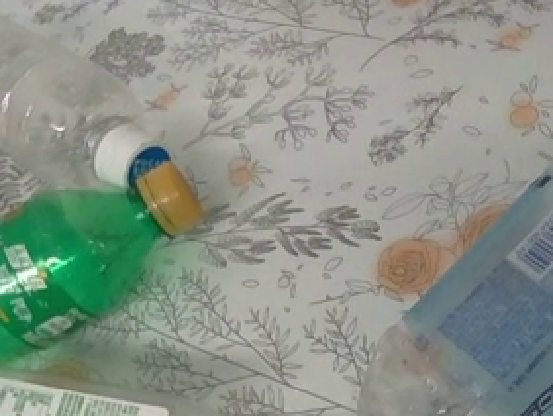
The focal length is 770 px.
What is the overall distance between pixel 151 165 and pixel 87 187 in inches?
1.35

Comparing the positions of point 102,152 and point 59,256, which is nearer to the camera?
point 59,256

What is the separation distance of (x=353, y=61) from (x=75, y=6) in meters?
0.21

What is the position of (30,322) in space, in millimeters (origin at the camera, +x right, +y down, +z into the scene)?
(-104, 49, 336)

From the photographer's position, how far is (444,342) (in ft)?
0.81

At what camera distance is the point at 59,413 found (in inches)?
12.01

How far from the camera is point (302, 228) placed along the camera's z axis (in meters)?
0.36

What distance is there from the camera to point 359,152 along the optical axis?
36.9 cm

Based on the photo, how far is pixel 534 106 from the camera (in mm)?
345

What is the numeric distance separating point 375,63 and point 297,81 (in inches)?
1.67

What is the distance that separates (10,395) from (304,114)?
189 millimetres

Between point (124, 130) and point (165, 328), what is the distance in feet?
0.30

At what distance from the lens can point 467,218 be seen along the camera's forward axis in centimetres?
32.8

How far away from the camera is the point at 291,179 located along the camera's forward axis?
1.232 feet

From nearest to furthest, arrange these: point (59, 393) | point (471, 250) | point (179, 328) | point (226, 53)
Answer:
point (471, 250)
point (59, 393)
point (179, 328)
point (226, 53)

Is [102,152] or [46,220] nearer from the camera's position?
[46,220]

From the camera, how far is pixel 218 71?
1.423ft

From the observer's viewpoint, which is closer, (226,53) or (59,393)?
(59,393)

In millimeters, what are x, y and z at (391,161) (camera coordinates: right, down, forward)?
(54, -21, 359)

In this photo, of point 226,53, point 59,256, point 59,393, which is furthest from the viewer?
point 226,53

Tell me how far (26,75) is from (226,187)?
110 millimetres

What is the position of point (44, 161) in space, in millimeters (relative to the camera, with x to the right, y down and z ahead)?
(-112, -22, 389)

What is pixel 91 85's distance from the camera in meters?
0.38
